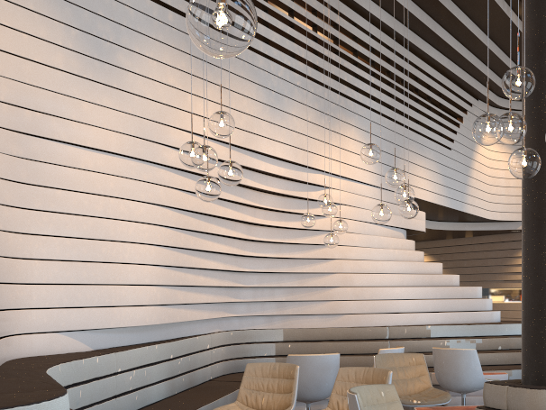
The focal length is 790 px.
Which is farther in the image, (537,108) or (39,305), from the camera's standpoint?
(39,305)

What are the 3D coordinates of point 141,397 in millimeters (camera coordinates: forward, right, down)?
(6687, -1126, 1642)

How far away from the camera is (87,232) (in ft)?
20.9

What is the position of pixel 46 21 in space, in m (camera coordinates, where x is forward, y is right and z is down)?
(6.23, -1.67, -1.33)

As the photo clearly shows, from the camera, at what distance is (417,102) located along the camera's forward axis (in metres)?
13.3

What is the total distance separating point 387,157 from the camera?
11915 millimetres

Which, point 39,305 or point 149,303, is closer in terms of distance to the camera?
point 39,305

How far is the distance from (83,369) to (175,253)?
85.5 inches

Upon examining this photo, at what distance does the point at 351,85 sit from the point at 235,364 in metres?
4.09

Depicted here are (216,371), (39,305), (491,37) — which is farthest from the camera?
(491,37)

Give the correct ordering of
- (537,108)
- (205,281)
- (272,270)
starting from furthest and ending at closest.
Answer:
(272,270)
(205,281)
(537,108)

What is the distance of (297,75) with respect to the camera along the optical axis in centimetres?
961

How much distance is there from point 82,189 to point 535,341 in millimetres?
3605

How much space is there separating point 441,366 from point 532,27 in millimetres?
4012

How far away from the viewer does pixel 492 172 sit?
55.2 feet

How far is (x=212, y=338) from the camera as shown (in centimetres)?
902

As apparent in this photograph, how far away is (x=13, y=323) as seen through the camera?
5.57m

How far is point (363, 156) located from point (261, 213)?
3.06m

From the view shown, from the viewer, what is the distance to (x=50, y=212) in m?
6.19

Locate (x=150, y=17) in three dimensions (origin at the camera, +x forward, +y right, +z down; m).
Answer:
(7.30, -1.06, -1.60)

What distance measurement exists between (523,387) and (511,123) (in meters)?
1.92

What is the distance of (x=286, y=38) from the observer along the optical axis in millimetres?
9663

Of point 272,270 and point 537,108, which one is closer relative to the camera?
point 537,108
